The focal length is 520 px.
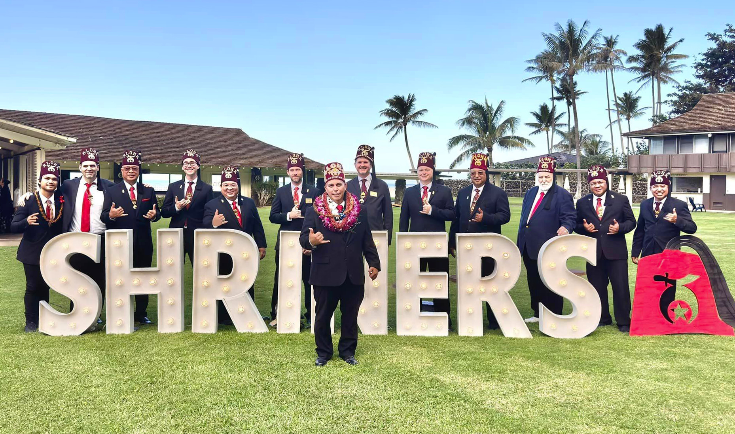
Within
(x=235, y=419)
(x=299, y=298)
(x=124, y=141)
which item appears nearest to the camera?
(x=235, y=419)

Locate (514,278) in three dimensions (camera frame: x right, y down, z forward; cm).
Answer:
(143, 60, 506)

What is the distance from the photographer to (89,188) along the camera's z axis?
551 cm

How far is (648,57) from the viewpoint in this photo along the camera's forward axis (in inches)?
1855

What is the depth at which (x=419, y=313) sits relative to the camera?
5125 mm

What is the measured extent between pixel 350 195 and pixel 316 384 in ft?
5.01

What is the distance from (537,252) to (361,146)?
88.0 inches

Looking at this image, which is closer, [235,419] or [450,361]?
[235,419]

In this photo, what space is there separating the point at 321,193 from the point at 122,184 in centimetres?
218

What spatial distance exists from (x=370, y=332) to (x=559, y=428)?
2312mm

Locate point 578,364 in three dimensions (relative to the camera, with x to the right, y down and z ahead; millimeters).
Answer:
(1737, 1213, 4266)

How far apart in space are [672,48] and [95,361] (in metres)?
54.2

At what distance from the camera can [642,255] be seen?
19.0ft

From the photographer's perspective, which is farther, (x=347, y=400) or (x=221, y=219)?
(x=221, y=219)

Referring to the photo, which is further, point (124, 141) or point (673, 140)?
point (673, 140)

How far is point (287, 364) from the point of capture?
4211 mm

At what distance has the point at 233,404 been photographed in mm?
3465

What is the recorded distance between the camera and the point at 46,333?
5.06 m

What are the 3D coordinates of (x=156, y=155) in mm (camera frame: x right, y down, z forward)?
(-12085, -3522, 29672)

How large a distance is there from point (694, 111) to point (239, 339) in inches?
1633

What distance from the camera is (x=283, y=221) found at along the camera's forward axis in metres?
5.71

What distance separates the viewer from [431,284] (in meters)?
5.09

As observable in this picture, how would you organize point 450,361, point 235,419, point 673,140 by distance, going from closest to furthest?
point 235,419, point 450,361, point 673,140
